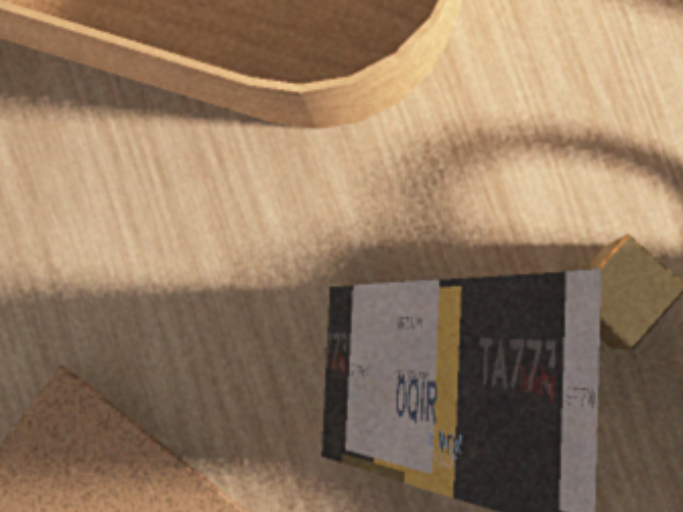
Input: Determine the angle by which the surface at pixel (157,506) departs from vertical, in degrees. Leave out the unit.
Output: 78
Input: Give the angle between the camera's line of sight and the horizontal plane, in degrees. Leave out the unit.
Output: 86
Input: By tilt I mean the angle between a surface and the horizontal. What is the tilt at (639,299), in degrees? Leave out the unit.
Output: 0
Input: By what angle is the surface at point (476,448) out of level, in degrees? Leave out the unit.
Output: 71
